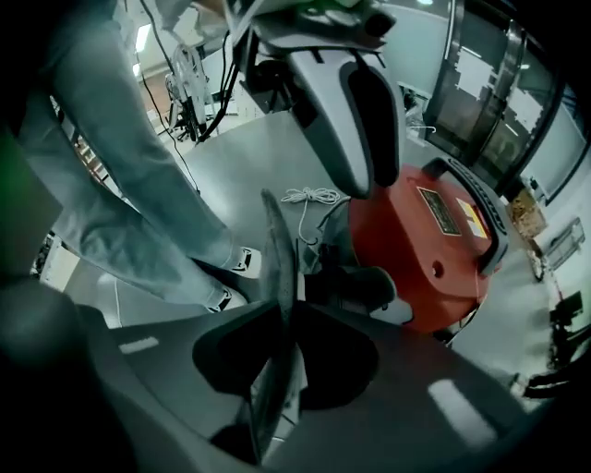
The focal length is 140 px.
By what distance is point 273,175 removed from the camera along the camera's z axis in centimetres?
85.8

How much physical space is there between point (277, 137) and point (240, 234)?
1.154 m

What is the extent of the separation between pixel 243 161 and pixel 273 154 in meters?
0.248

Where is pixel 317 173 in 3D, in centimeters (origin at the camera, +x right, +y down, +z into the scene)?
(16.2, -38.2, 85.0)

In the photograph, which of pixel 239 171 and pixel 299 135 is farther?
pixel 299 135

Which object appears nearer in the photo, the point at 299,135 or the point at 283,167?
the point at 283,167

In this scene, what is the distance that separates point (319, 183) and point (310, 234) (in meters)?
0.362

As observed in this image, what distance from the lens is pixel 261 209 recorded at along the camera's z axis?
2.324 feet

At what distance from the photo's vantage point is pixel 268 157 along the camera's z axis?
1003 millimetres

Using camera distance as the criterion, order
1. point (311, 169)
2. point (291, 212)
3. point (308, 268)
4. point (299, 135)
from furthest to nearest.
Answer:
point (299, 135), point (311, 169), point (291, 212), point (308, 268)

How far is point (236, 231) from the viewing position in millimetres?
645

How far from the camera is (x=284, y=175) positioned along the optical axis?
2.814ft

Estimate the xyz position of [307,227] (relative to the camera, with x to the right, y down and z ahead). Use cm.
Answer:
(6.8, -2.2, 62.9)

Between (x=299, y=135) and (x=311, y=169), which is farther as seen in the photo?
(x=299, y=135)

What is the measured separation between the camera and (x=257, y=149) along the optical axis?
43.83 inches

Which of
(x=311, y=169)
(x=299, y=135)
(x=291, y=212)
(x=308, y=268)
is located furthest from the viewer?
(x=299, y=135)

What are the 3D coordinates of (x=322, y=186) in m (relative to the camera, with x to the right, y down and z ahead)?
(0.179, -0.270, 0.781)

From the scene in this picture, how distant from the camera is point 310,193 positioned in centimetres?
71.3

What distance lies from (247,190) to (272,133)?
0.983 m

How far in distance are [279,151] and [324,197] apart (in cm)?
64.0

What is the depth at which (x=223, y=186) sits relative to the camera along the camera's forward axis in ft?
2.766

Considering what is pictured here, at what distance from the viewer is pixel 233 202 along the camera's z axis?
748mm

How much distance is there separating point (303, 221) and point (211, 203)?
22.16 inches
